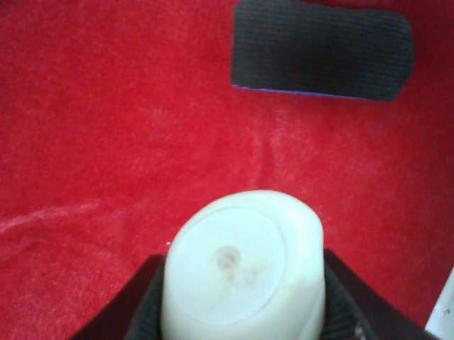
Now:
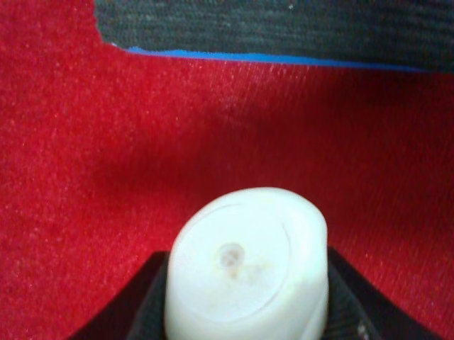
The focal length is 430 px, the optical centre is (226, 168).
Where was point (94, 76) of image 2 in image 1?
[217, 96]
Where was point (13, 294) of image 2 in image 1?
[169, 202]
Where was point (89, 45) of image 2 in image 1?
[216, 81]
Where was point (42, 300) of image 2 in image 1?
[183, 206]
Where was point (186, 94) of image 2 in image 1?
[261, 106]
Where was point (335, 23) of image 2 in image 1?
[335, 77]
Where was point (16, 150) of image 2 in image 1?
[177, 130]
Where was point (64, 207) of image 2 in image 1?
[198, 160]
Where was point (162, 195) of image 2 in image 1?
[246, 156]
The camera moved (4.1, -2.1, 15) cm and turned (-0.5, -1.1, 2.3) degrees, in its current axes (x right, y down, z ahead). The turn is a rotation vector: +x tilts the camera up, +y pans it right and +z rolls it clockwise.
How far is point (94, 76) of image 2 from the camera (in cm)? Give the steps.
Match in image 1: (217, 96)
Lens distortion: small
With the camera's turn undone = (217, 96) rotated by (0.5, 1.1, -2.3) degrees = (222, 92)
Parallax in x = 222 - 94 = 128 px
Pixels from centre = 222 - 226 = -4 px
Depth = (focal length · move right - pixels from centre · move ahead) / parallax = (430 · 4.1 - (-4) · 15) / 128 = (1763 - (-60)) / 128 = 1823 / 128 = 14.2 cm
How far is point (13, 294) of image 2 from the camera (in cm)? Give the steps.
Match in image 1: (169, 202)
Lens distortion: small
With the camera's turn undone = (169, 202) rotated by (0.5, 1.1, -2.3) degrees = (179, 200)
Parallax in x = 179 - 13 = 166 px
Pixels from centre = 179 - 226 = -47 px
Depth = (focal length · move right - pixels from centre · move ahead) / parallax = (430 · 4.1 - (-47) · 15) / 166 = (1763 - (-705)) / 166 = 2468 / 166 = 14.9 cm
